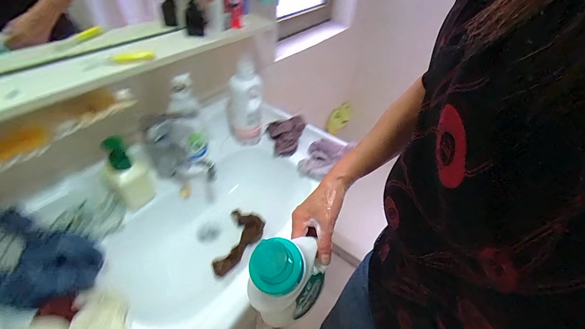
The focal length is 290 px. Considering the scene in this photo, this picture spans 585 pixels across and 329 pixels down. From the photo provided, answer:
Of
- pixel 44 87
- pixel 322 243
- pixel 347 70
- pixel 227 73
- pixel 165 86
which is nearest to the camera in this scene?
pixel 322 243

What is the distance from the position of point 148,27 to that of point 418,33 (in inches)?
66.66

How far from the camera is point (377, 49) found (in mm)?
1753

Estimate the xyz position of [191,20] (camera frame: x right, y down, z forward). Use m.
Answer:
(-0.250, -0.358, 0.708)

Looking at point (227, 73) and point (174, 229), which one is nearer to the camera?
point (174, 229)

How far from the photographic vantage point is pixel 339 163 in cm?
45.2

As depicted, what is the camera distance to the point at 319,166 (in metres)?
0.81

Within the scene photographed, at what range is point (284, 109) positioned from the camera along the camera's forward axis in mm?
1425

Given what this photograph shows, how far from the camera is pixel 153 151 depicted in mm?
709

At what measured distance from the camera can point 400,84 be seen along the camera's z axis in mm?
2046

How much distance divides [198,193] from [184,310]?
32.5cm

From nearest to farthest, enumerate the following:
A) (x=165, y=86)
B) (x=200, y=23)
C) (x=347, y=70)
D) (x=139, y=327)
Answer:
(x=139, y=327) < (x=165, y=86) < (x=200, y=23) < (x=347, y=70)

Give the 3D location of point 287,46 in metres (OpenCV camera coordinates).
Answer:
(-0.021, -0.547, 1.329)

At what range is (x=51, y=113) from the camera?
51.2 centimetres

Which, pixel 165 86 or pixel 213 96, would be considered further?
pixel 213 96

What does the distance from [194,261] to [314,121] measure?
1217 mm

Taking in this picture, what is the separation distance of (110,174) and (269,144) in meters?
0.46

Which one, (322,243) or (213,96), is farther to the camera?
(213,96)

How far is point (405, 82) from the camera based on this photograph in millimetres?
2052

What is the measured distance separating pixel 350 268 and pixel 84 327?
46.41 inches

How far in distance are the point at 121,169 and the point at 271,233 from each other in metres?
0.40

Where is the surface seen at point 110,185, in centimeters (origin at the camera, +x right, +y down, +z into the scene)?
(-41.3, 4.7, 64.9)

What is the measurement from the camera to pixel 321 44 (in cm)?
133.4
